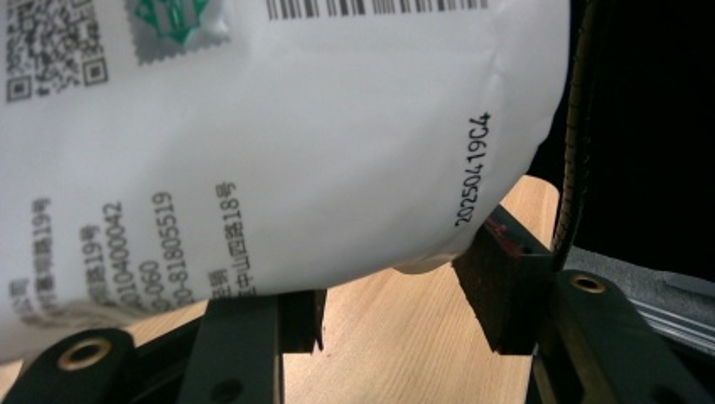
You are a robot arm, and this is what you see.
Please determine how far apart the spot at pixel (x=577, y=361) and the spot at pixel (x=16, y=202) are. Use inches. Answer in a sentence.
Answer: Measured in 3D, the distance from the spot at pixel (x=577, y=361) to the spot at pixel (x=16, y=202) is 3.5 inches.
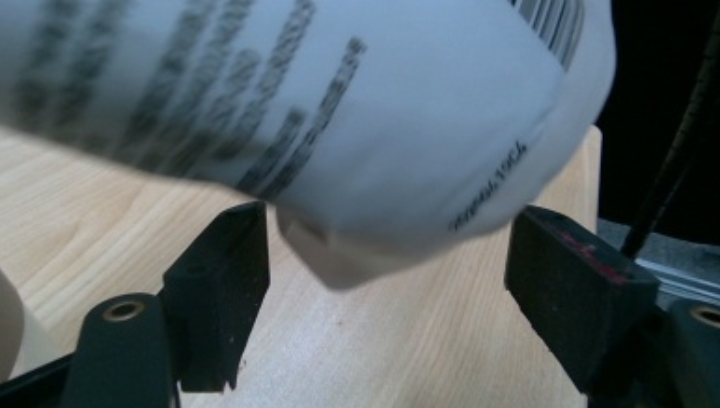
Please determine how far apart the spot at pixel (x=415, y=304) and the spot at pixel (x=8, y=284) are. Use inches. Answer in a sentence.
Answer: Measured in 3D, the distance from the spot at pixel (x=415, y=304) to the spot at pixel (x=8, y=284) is 5.6 inches.
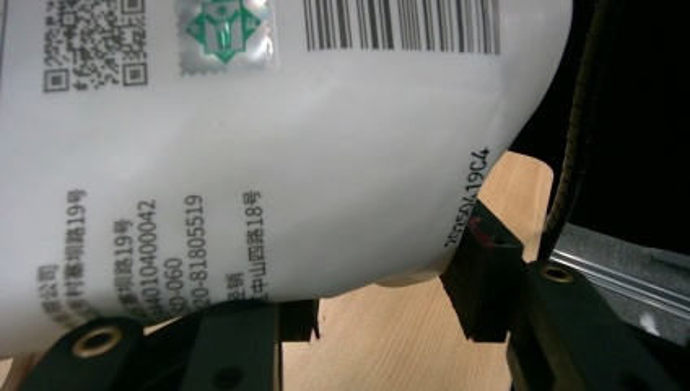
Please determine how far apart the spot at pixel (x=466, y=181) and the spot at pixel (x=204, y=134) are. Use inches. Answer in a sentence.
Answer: Measured in 3D, the distance from the spot at pixel (x=466, y=181) to the spot at pixel (x=204, y=134) is 1.9 inches.
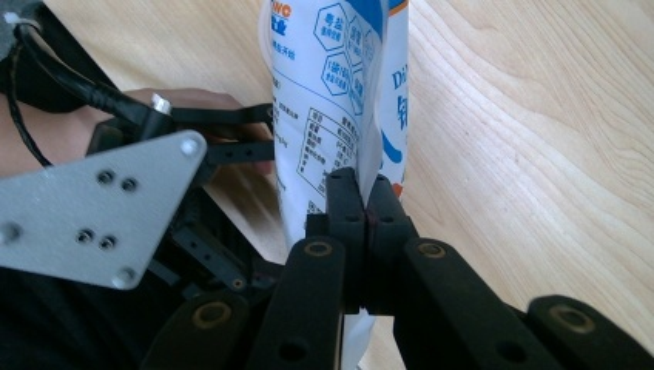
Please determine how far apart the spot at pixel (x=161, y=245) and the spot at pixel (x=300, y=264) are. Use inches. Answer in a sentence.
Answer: Measured in 3D, the distance from the spot at pixel (x=161, y=245) to the spot at pixel (x=300, y=264) is 5.2 inches.
